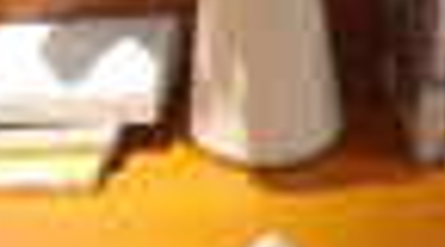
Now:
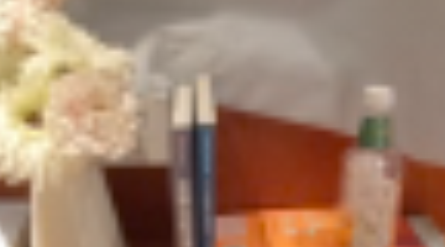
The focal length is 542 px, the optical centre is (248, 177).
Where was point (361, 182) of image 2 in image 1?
out of view
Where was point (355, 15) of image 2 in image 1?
out of view
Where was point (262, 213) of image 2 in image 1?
out of view
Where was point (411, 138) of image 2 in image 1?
out of view
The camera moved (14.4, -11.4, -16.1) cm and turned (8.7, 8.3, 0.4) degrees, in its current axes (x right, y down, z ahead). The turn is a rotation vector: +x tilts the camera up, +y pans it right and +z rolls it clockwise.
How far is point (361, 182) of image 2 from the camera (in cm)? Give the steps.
In image 1: out of view, so can't triangulate
Estimated depth ~ 57.4 cm
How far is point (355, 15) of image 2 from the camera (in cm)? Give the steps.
In image 1: out of view, so can't triangulate
Estimated depth ~ 61.8 cm
